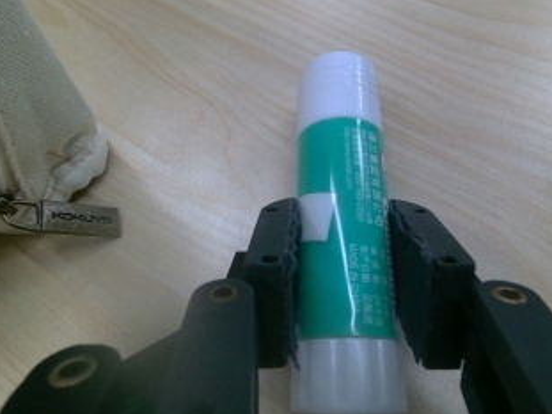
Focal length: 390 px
The spot at pixel [240, 80] or the spot at pixel [134, 285]: which one is nearer the camera? Answer: It's the spot at pixel [134, 285].
How far apart are the spot at pixel [373, 43] and the spot at pixel [228, 43] in real space, point to point? Answer: It comes to 5.8cm.
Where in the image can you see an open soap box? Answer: The camera can't see the open soap box from here.
Where in the image do you see the glue stick, and how far from the camera (in centimeters)? Answer: [341, 228], 8.7cm
